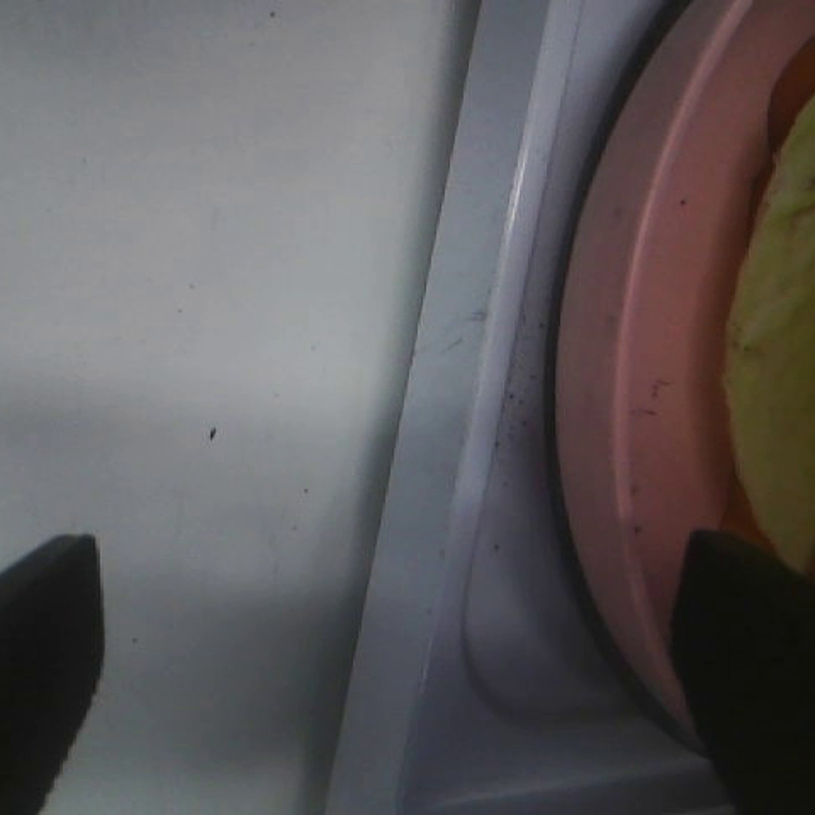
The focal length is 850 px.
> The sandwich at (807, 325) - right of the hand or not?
Yes.
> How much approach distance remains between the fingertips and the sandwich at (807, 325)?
8.3 cm.
